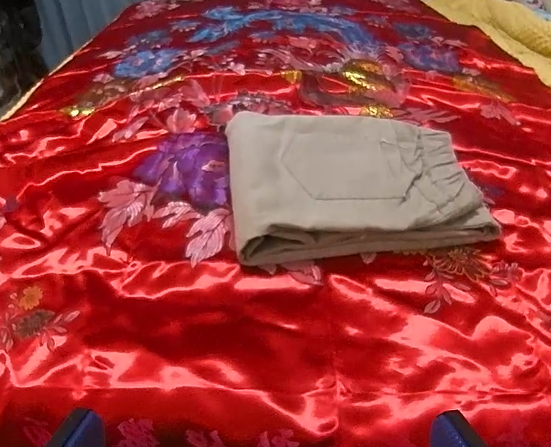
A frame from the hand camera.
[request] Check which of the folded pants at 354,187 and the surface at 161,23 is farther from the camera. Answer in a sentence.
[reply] The surface at 161,23 is more distant.
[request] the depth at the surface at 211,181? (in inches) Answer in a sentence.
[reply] It's roughly 17.9 inches from the lens.
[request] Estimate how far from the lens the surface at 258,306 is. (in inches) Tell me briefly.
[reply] Around 12.7 inches.
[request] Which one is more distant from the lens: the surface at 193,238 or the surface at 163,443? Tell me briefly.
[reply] The surface at 193,238, by depth.
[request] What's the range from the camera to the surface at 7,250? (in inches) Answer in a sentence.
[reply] I'd say 15.4 inches.
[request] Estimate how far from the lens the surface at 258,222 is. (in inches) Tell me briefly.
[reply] Depth: 14.3 inches.
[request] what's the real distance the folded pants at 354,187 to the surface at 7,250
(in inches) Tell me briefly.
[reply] Around 15.3 inches.
